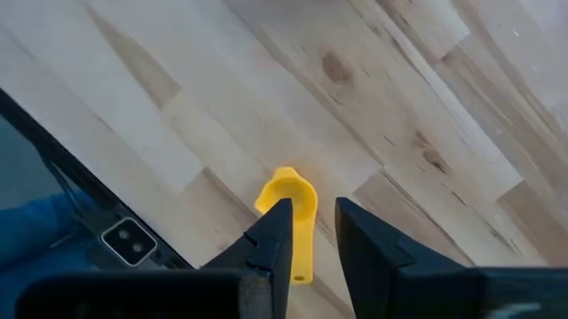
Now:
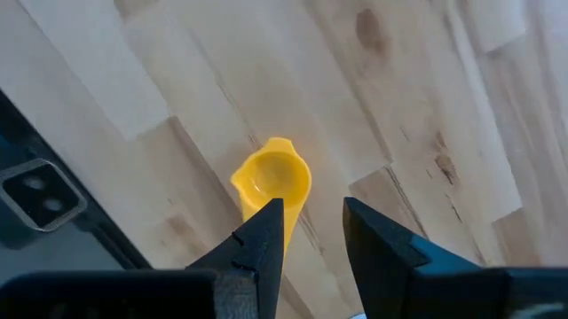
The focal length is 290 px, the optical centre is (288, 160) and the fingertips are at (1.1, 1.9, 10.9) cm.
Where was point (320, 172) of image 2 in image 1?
[324, 186]
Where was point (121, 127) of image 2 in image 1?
[172, 183]
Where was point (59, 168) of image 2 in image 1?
[135, 221]
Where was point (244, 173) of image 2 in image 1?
[264, 199]
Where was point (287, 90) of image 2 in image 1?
[284, 129]
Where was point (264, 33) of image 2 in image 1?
[256, 91]
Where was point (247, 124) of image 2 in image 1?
[260, 162]
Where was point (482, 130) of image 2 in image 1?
[458, 122]
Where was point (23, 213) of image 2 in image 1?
[120, 256]
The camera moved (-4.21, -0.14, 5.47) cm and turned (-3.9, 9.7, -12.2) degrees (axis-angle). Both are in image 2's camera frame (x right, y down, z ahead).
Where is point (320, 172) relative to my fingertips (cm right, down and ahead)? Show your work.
In image 1: (324, 186)
Lens distortion: small
With the camera's turn undone = (324, 186) rotated by (3.9, -9.7, 12.2) degrees = (271, 168)
Disparity in x = 271 - 320 = -49 px
Pixels from centre = 271 - 288 = -17 px
Depth = (focal length * move right - pixels from centre * move ahead) / disparity = (290 * (-4.21) - (-17) * 5.47) / (-49) = (-1220.9 - (-92.99)) / (-49) = -1127.91 / (-49) = 23.0 cm
Right of the camera = (x - centre x) * depth / focal length = (320 - 288) * 23.0 / 290 = 2.5 cm
Down from the camera = (y - centre y) * depth / focal length = (172 - 160) * 23.0 / 290 = 1.0 cm
Offset = (right, down, depth) - fingertips = (2.5, 1.0, 23.0) - (1.1, 1.9, 10.9) = (1.4, -0.9, 12.1) cm
Between the fingers? no
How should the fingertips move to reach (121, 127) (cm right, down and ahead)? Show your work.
In image 1: (172, 183)
Lens distortion: small
With the camera's turn undone = (172, 183) rotated by (3.9, -9.7, 12.2) degrees = (110, 132)
Disparity in x = 110 - 121 = -11 px
Pixels from centre = 110 - 288 = -178 px
Depth = (focal length * move right - pixels from centre * move ahead) / disparity = (290 * (-4.21) - (-178) * 5.47) / (-11) = (-1220.9 - (-973.66)) / (-11) = -247.24 / (-11) = 22.5 cm
Right of the camera: about -13.2 cm
Down from the camera: about -2.6 cm
Offset = (right, down, depth) - fingertips = (-13.2, -2.6, 22.5) - (1.1, 1.9, 10.9) = (-14.3, -4.5, 11.6) cm
Between the fingers? no
